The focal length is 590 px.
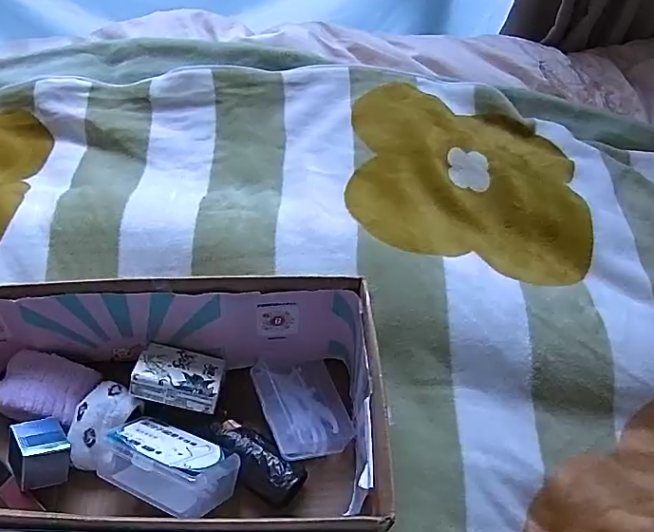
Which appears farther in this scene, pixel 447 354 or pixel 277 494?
pixel 447 354

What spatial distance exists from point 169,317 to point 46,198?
22.6 cm

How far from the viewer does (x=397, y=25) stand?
993 millimetres

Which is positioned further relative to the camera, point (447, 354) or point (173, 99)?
point (173, 99)

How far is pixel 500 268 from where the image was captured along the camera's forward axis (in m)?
0.491

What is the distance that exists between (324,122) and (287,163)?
72 millimetres

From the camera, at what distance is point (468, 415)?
427mm

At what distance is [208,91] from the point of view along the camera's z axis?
0.621 metres

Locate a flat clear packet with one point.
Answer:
[307, 406]

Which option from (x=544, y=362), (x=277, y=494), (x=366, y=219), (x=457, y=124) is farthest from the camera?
(x=457, y=124)

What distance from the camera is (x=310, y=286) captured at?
39.2 cm

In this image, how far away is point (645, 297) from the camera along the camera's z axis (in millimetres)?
473

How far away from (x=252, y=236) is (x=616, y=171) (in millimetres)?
394

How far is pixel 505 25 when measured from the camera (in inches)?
32.86

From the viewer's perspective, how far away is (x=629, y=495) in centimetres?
39.6

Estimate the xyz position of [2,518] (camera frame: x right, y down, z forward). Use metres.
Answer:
(-0.178, 0.134, 0.266)

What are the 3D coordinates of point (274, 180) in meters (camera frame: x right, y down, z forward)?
(-0.048, -0.083, 0.563)

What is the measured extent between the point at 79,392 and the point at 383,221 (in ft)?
0.946
